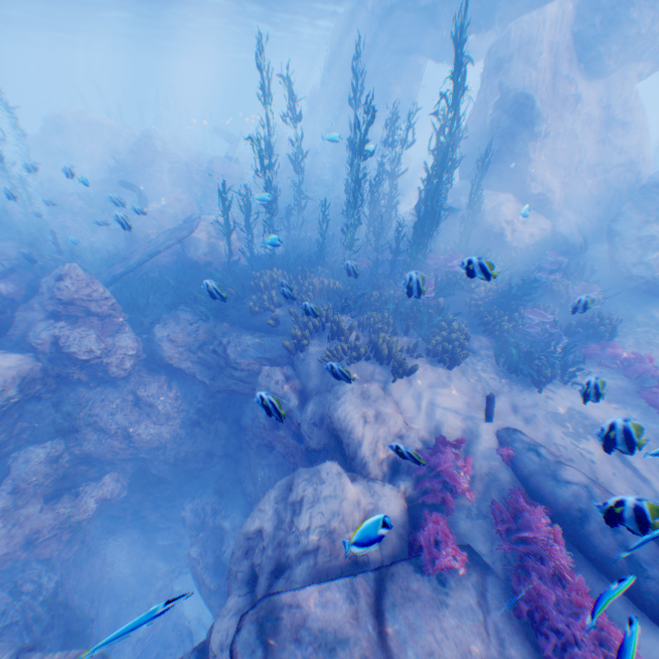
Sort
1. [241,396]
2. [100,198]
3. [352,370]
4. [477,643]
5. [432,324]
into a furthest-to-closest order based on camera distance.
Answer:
[100,198], [241,396], [432,324], [352,370], [477,643]

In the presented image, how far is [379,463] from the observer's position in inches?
286

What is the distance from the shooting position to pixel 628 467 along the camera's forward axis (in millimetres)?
7496

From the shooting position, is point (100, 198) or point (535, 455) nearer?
point (535, 455)

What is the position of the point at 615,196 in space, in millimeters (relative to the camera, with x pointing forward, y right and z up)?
(16578, 14376, 6709)

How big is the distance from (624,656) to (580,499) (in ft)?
14.8

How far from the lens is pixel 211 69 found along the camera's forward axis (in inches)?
2805

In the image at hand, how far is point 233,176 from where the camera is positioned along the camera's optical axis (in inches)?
931

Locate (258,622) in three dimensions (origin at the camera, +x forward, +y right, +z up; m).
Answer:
(4.31, -0.92, -3.83)

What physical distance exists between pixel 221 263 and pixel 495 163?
45.5 feet

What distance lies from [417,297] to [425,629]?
544cm

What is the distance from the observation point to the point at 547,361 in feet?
34.4

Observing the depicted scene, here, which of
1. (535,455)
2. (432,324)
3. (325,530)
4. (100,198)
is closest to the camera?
(325,530)

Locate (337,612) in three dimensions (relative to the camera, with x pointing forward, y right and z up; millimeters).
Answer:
(4613, 108, -3957)

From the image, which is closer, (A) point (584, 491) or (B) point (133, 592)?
(A) point (584, 491)

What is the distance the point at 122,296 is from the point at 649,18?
24872 mm

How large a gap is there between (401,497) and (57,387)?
10.5 meters

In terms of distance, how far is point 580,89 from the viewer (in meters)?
15.2

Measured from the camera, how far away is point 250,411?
1092 centimetres

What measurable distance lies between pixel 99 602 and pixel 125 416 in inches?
264

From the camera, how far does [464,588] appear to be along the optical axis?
531cm

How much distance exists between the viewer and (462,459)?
739 cm

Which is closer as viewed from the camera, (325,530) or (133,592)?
(325,530)
